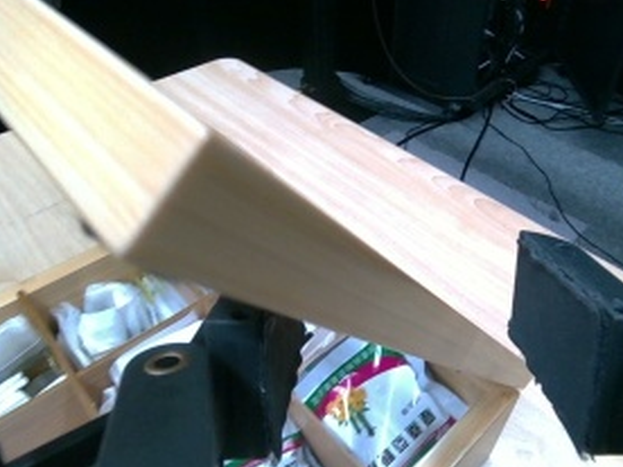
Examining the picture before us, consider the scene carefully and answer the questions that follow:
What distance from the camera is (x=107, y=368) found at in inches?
9.82

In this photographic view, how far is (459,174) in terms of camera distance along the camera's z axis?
1.523 metres

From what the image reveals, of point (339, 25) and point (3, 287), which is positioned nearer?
point (3, 287)

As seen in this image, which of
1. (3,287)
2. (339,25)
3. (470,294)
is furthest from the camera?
(339,25)

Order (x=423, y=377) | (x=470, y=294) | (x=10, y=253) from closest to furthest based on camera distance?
(x=423, y=377) → (x=470, y=294) → (x=10, y=253)

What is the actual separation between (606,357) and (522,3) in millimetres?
1955

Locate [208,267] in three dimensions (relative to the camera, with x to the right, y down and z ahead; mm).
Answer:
(-11, 4, 53)

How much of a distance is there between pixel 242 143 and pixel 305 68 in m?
1.292

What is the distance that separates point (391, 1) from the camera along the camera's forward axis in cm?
148.6

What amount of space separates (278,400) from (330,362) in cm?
16.5

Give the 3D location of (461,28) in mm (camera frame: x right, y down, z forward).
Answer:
(458, -627, 1452)

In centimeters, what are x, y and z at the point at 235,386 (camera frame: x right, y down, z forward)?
(-1.1, 2.3, 7.5)

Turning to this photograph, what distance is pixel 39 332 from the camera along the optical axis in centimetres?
27.0

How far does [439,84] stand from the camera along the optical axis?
5.248ft

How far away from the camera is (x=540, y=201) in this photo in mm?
1414

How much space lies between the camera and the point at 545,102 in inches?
71.26

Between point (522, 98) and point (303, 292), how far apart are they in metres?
2.029

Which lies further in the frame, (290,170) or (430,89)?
(430,89)

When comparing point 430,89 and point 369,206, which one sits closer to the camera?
point 369,206

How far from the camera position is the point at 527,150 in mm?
1611

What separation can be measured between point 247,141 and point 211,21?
1.100m

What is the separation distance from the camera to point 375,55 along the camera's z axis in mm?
1647

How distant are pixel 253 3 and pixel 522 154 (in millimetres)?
989
